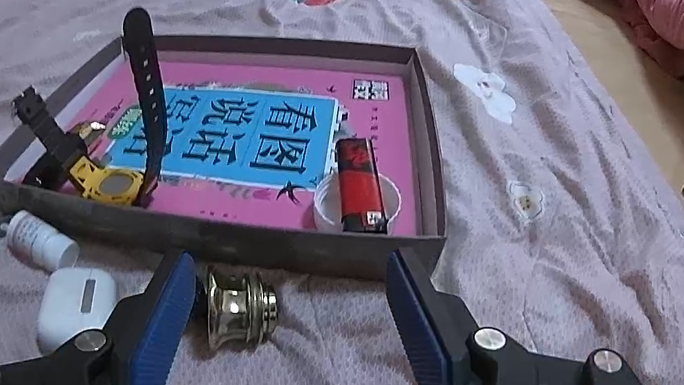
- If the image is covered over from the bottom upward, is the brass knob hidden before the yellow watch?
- yes
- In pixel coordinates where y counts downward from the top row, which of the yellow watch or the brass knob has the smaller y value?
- the yellow watch
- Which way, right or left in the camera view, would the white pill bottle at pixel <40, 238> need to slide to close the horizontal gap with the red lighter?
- right
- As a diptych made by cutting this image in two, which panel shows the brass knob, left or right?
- left
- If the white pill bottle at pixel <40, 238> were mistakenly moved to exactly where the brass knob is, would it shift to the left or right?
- right
